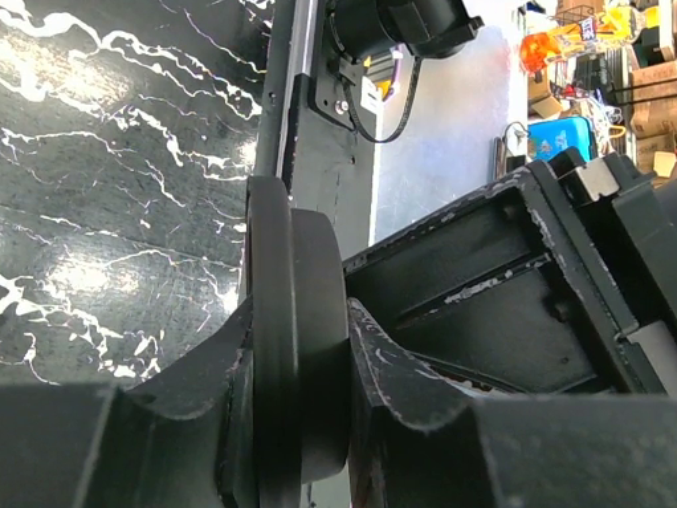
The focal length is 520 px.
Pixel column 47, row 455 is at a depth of 3 cm.
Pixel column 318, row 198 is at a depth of 49 cm.
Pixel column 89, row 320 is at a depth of 32 cm.
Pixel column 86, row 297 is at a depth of 32 cm.
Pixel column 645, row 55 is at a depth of 354 cm.
